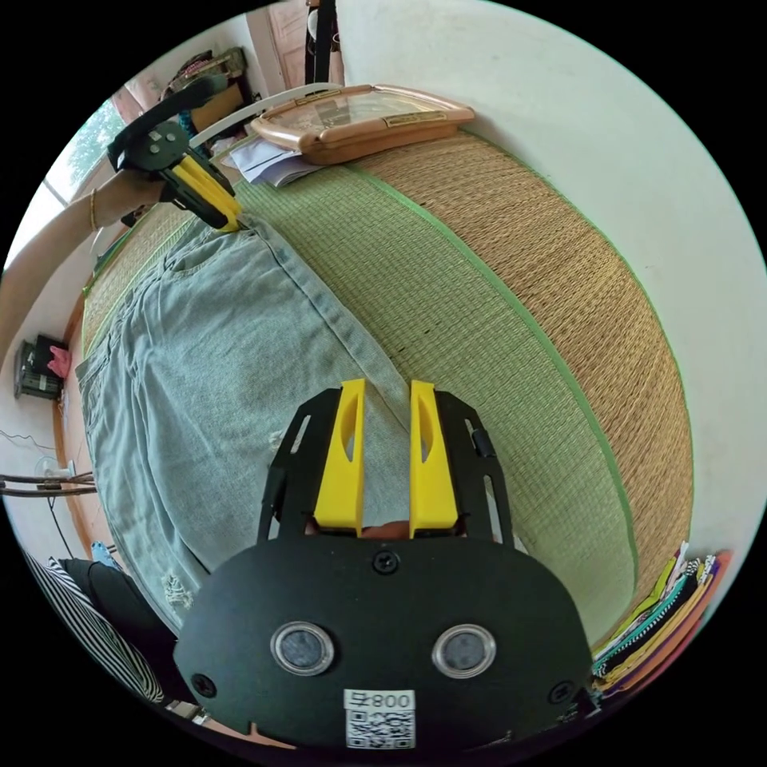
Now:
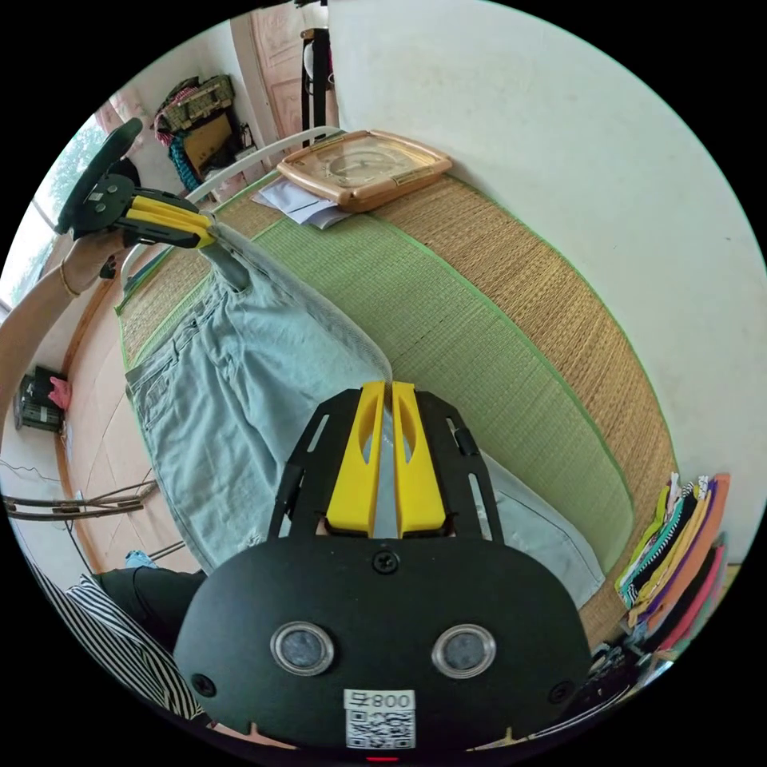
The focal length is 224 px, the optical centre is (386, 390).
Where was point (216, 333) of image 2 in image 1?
[132, 332]
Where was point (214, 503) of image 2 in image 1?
[138, 530]
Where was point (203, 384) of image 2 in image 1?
[122, 396]
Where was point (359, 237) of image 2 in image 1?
[323, 195]
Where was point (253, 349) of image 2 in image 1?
[158, 359]
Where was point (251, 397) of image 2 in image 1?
[150, 425]
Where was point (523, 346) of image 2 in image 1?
[563, 389]
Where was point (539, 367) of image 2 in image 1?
[580, 425]
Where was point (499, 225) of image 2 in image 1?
[538, 196]
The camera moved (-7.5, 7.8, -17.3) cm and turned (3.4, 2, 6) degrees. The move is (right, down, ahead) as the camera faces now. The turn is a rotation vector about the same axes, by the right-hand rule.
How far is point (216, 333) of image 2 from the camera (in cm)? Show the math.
Same point in image 1: (132, 332)
Lens distortion: too large to triangulate
Depth ≈ 37.3 cm
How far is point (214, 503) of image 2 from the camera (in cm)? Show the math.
Same point in image 1: (138, 530)
Lens distortion: too large to triangulate
Depth ≈ 32.7 cm
